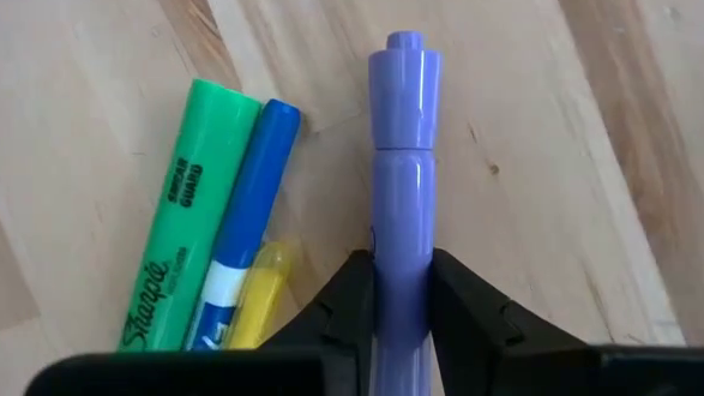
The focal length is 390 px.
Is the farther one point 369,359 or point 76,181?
point 76,181

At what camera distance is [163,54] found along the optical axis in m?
0.101

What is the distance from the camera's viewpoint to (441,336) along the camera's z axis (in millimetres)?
84

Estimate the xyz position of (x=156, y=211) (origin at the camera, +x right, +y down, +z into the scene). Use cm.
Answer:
(-4.9, 0.3, 9.9)

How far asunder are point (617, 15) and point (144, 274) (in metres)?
0.132

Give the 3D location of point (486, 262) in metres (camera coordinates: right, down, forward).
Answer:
(0.035, 0.017, 0.100)

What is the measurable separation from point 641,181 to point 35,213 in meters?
0.161

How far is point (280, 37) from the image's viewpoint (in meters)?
0.098

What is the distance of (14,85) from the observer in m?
0.106

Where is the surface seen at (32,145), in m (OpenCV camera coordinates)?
(-0.086, -0.014, 0.108)

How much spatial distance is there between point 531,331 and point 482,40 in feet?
0.224

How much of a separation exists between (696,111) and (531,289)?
5.9 centimetres

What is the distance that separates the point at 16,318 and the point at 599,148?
0.545 ft

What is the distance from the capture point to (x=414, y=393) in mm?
91

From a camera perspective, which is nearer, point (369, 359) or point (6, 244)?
point (369, 359)

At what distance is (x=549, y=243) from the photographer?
9.8 cm

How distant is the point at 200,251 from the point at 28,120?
0.199 ft

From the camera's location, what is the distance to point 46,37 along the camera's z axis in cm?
10.4

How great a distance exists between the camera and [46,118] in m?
0.106

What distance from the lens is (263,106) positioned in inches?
3.93
